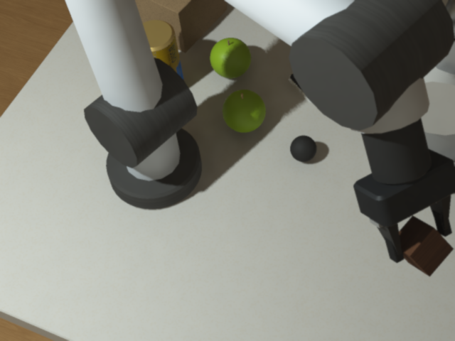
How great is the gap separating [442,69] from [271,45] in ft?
1.412

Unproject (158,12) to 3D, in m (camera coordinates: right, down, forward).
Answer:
(-0.111, -0.256, 1.582)

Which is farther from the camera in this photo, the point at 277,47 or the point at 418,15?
the point at 277,47

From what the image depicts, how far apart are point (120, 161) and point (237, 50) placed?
0.945 feet

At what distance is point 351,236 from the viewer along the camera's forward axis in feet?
4.551

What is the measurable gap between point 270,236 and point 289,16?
0.533m

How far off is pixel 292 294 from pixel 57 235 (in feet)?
1.177

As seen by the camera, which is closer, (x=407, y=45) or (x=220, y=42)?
(x=407, y=45)

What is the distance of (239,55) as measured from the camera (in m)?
1.538

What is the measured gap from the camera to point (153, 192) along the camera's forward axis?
55.89 inches

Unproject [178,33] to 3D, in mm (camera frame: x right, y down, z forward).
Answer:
(-80, -224, 1592)

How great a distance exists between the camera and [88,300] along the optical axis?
136.5cm

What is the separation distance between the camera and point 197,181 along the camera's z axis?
1456 millimetres

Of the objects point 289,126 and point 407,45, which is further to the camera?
point 289,126

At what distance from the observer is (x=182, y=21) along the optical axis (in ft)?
5.152

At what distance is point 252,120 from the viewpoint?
1474mm

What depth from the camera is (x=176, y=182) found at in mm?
1426
